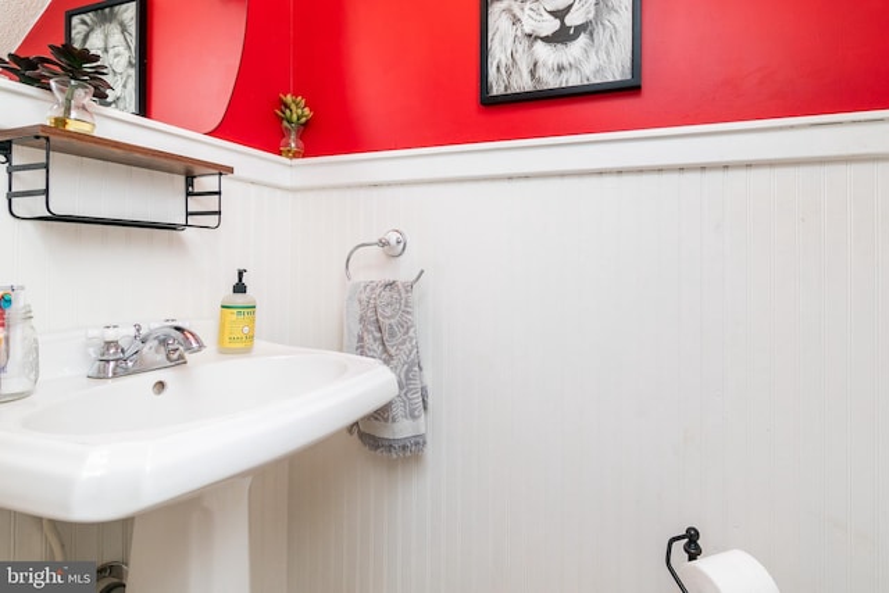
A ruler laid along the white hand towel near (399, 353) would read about 0.39 m.
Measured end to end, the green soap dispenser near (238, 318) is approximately 0.17 m.
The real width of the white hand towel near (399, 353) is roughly 0.16 m.
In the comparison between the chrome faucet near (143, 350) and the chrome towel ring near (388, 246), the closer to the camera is the chrome faucet.
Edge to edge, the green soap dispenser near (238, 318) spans 0.07 m.
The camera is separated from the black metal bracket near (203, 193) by 1.17 m.
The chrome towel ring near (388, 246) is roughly 0.14 m across.
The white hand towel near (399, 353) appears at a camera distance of 1.28 m.
